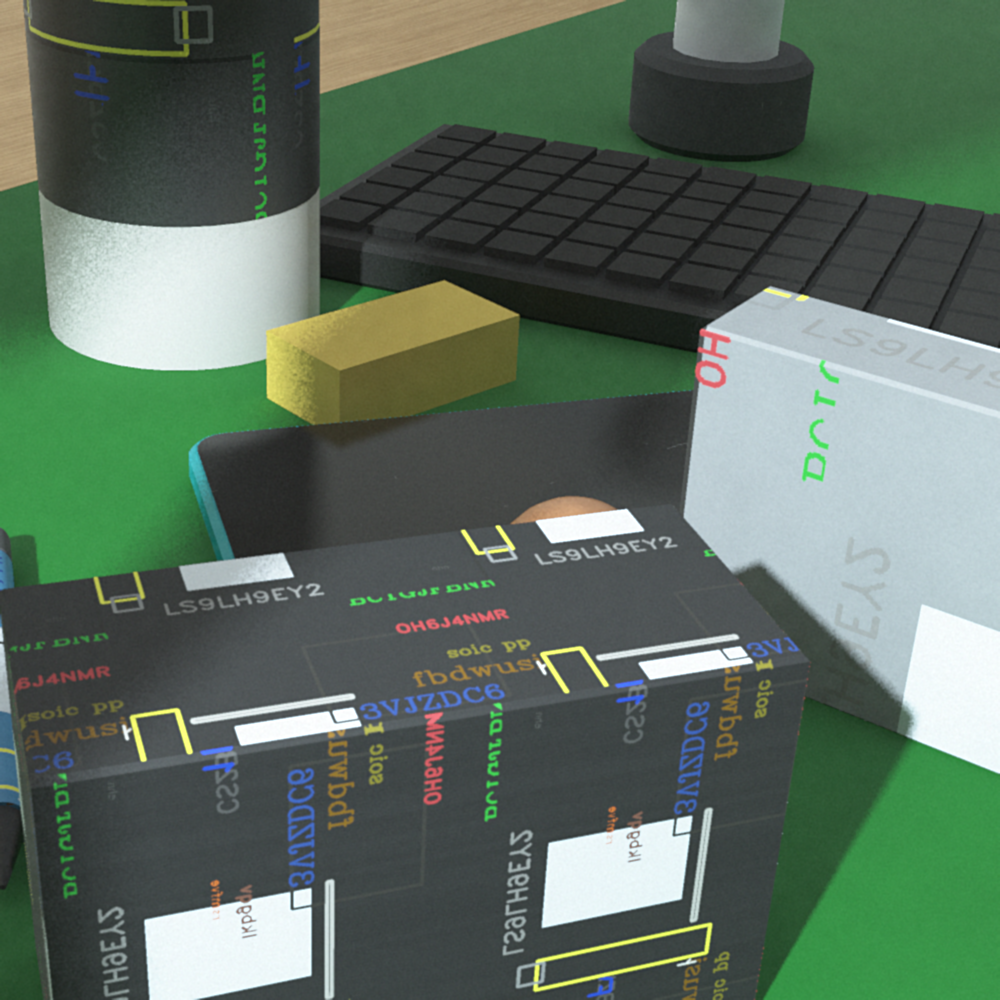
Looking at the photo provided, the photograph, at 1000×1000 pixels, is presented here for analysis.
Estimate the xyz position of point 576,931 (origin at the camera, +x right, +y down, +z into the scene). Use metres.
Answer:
(0.011, 0.060, 0.238)

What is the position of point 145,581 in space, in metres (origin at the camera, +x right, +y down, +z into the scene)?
(-0.049, 0.011, 0.236)

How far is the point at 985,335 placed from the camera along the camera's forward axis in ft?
1.51

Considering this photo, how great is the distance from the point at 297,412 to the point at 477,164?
0.17 m

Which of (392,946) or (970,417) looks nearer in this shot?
(392,946)

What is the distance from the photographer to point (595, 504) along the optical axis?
332 millimetres

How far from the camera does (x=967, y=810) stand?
307 mm

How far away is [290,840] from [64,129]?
0.27 m

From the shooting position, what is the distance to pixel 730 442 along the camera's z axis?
1.058ft

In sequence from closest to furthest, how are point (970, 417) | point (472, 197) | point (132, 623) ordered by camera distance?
point (132, 623)
point (970, 417)
point (472, 197)

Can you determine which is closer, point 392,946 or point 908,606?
point 392,946

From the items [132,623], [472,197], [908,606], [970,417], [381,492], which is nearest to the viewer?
[132,623]

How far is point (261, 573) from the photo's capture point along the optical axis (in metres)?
0.24

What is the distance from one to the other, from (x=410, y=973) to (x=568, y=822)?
3.0 cm

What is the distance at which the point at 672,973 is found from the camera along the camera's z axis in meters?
0.25

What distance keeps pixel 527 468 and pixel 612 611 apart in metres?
0.16

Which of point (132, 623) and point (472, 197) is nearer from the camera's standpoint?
point (132, 623)

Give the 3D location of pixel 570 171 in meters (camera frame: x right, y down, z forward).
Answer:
(0.024, -0.110, 0.572)

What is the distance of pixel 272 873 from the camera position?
0.21 m

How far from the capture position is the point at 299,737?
0.21 metres

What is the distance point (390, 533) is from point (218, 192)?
11.9 cm

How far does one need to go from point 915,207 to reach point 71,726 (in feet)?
1.35

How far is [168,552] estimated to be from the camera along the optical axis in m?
0.37
